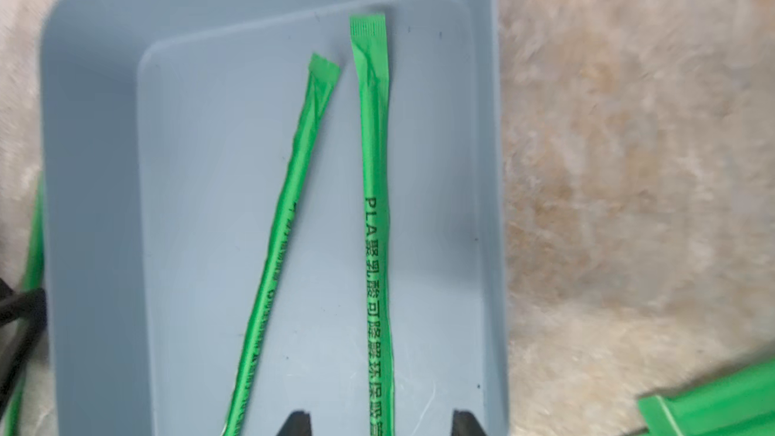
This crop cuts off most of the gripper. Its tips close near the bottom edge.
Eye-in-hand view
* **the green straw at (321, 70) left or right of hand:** Left.
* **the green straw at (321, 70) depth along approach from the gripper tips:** 11 centimetres.
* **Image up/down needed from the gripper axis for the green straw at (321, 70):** Up.
